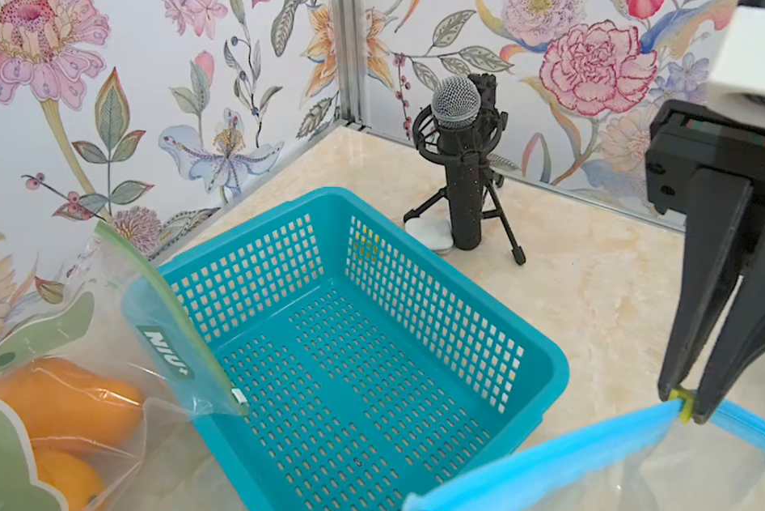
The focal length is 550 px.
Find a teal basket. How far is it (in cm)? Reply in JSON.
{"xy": [394, 378], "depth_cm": 55.8}
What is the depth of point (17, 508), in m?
0.373
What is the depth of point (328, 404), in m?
0.536
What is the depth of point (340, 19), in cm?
93.1
